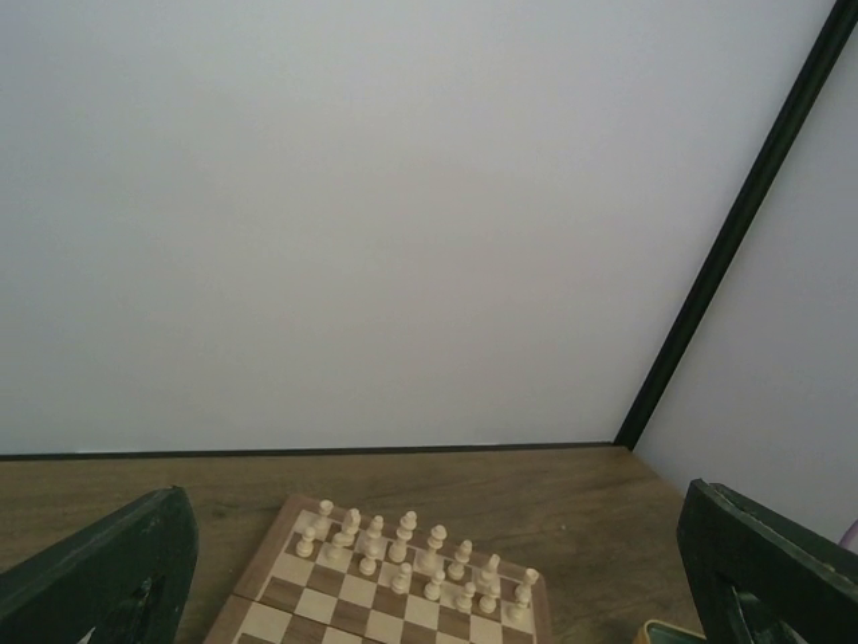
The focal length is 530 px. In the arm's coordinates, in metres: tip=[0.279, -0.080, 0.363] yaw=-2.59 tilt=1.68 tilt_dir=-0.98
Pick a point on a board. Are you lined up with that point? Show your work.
Board: at (290, 597)
Spot straight below the gripper: below the image
Error right in the image ≈ -0.031 m
Error up in the image ≈ 0.269 m
Image right, in the arm's axes = (cos(yaw), sin(yaw)) = (cos(-2.59), sin(-2.59)) = (-0.852, -0.524)
Image up, in the arm's axes = (-sin(yaw), cos(yaw)) = (0.524, -0.852)
Move = error right × image right + error up × image up = -0.031 × (-0.852, -0.524) + 0.269 × (0.524, -0.852) = (0.167, -0.213) m
New position = tip + move = (0.279, -0.080) + (0.167, -0.213) = (0.446, -0.293) m
Distance to move = √(0.167² + (-0.213)²) = 0.271 m
Lined up (within 0.02 m)? 0.271 ≥ 0.02, so no
